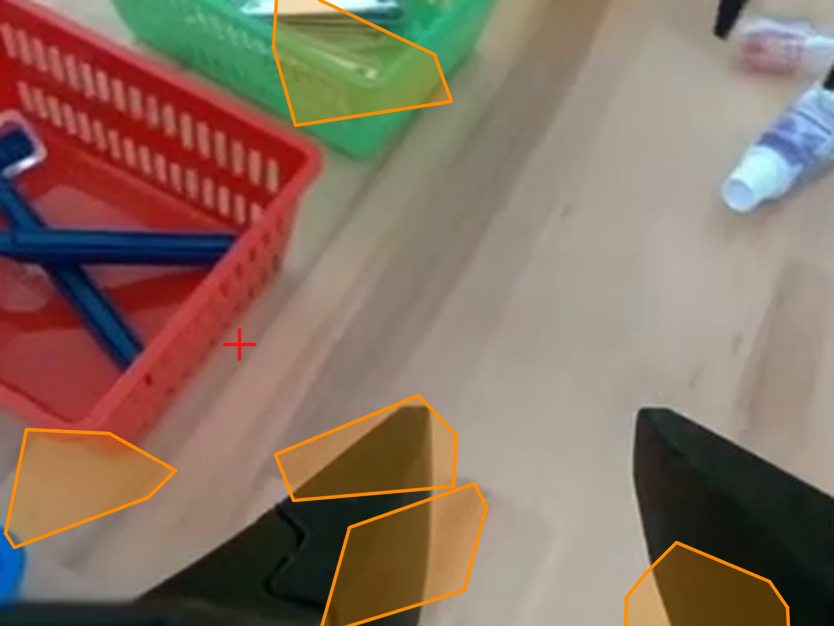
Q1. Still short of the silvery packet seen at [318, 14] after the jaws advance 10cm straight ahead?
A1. Yes.

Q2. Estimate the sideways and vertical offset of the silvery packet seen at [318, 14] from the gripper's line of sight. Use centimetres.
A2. Left: 7.3cm, up: 5.5cm.

